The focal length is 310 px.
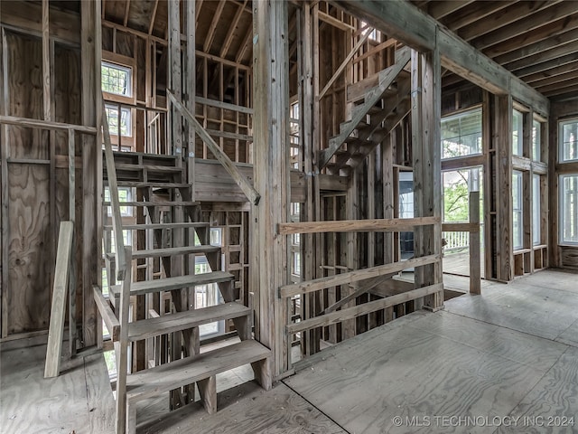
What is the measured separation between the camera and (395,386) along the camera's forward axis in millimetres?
2033

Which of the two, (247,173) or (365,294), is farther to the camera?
(365,294)

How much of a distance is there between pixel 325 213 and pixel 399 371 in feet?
14.0

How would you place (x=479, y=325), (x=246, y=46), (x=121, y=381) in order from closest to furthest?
(x=121, y=381), (x=479, y=325), (x=246, y=46)

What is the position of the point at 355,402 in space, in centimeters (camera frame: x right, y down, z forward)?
(40, 111, 188)

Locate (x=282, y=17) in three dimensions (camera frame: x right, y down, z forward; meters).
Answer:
(-0.05, -1.40, 2.22)

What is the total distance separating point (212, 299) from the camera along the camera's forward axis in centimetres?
802

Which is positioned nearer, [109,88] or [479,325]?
[479,325]

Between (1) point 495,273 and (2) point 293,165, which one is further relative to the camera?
(2) point 293,165

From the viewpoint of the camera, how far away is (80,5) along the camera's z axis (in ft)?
9.29

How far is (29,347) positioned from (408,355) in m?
3.22

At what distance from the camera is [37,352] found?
266 cm

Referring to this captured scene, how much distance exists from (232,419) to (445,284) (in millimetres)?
4529

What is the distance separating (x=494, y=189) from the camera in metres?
5.16

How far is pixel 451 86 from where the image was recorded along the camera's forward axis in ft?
19.1

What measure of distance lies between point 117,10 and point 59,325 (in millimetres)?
7427

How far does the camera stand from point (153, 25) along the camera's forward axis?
292 inches

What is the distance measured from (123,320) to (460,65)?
4455 millimetres

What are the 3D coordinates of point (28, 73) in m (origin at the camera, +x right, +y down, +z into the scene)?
(-2.54, -1.39, 3.06)

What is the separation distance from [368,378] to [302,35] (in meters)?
4.67

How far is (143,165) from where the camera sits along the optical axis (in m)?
3.53

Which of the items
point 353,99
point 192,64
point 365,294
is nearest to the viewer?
point 192,64

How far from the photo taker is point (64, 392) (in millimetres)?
2053
